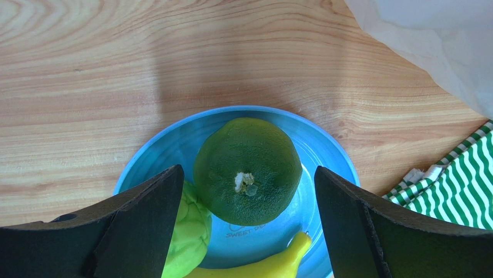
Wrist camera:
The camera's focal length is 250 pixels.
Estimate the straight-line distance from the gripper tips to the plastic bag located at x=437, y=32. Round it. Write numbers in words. eighteen centimetres
